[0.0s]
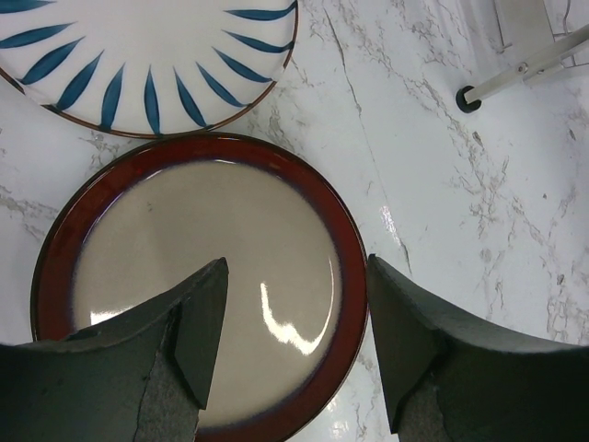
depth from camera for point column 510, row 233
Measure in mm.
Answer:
332 millimetres.
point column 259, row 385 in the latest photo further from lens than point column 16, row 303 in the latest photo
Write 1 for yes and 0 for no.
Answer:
1
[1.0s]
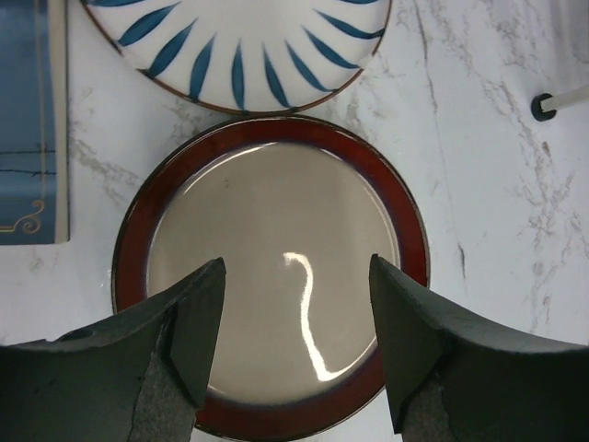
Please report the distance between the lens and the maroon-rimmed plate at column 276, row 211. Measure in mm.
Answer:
234 millimetres.
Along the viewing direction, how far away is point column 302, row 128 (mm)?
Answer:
227 millimetres.
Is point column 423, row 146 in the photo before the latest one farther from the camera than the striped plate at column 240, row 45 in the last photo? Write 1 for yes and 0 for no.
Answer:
1
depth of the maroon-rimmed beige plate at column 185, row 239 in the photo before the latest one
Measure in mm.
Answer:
230 millimetres.
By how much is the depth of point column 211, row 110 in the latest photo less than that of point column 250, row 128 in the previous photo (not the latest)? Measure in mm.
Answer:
46 millimetres.
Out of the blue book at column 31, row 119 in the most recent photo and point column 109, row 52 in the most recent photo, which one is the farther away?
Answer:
Point column 109, row 52 in the most recent photo.
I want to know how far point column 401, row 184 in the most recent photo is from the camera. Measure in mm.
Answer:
246 millimetres.
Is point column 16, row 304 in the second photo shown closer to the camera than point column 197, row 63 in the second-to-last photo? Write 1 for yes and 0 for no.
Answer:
1
